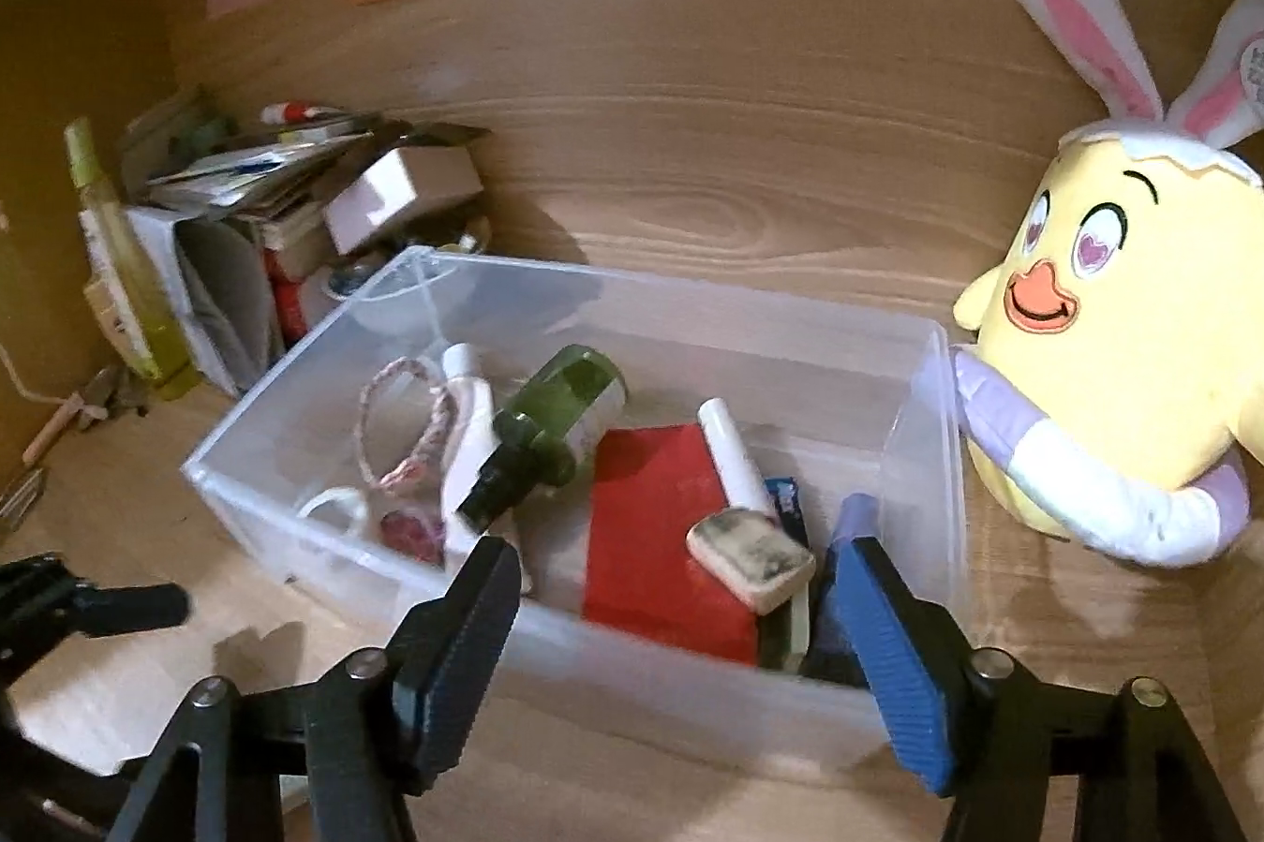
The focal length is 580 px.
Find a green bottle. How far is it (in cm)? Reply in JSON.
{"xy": [557, 419], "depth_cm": 23.2}
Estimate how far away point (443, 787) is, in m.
0.154
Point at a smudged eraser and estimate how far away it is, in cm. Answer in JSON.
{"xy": [739, 545], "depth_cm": 18.5}
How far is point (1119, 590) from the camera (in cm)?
19.5
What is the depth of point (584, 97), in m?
0.289
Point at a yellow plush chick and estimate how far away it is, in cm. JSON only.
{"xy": [1135, 308], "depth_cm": 14.4}
